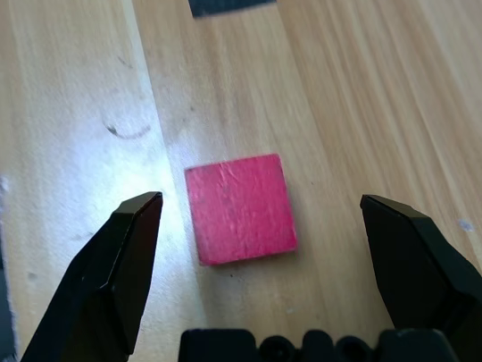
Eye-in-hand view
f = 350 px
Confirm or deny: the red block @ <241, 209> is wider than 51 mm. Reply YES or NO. NO
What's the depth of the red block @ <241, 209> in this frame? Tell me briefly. Roughly 141 mm.
